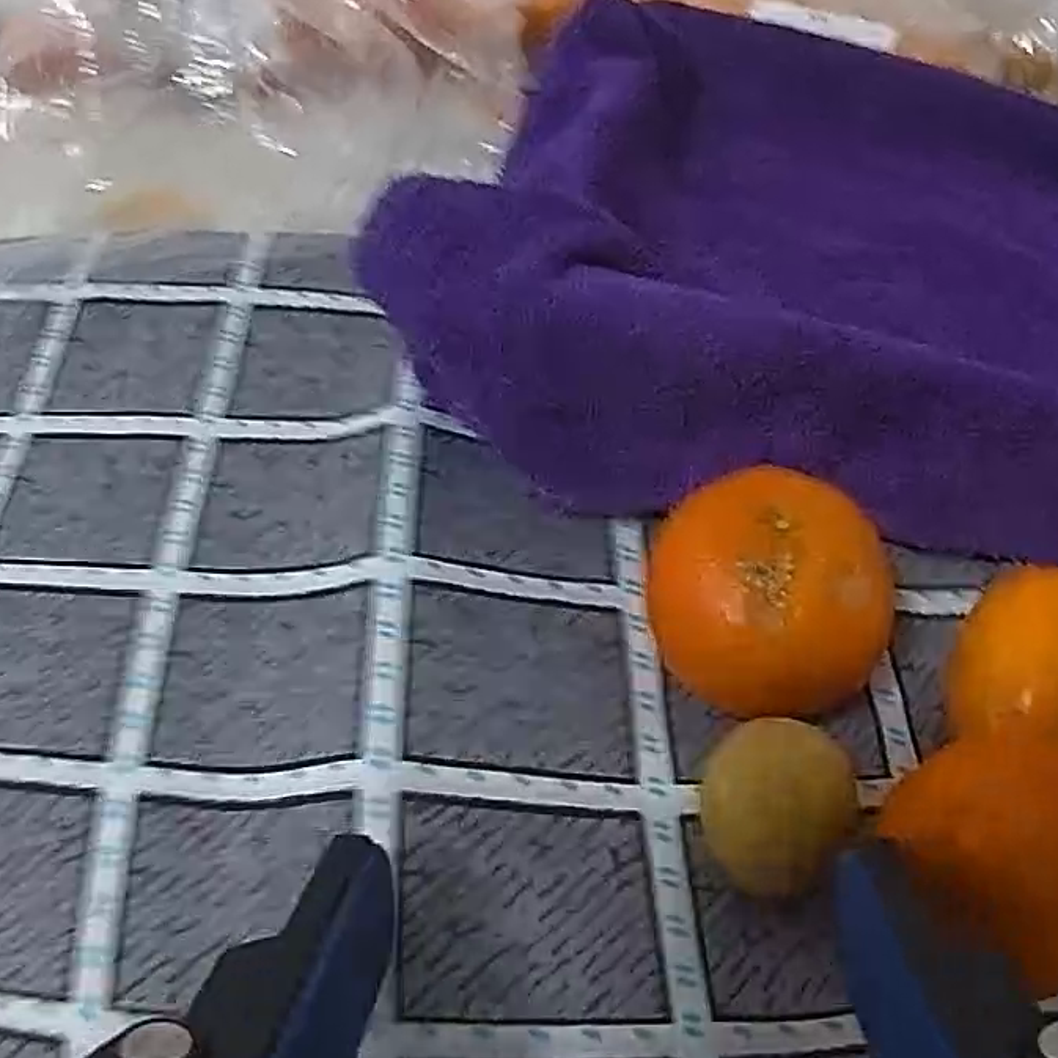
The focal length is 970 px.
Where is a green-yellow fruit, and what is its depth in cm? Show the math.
Location: (780, 805)
Edges: (779, 719), (779, 898)
Size in the image = 898 - 719 = 179 px
Actual size: about 2.5 cm
Distance = focal length * actual size / size in the image = 970 * 2.5 / 179 = 13.5 cm
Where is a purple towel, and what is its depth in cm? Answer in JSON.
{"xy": [945, 275], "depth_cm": 24.9}
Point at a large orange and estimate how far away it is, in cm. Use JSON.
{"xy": [1016, 857], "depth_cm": 11.1}
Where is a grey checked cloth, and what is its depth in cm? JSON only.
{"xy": [2, 621], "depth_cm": 14.5}
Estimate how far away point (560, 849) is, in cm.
13.6
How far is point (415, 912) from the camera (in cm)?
12.5
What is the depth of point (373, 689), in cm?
14.6
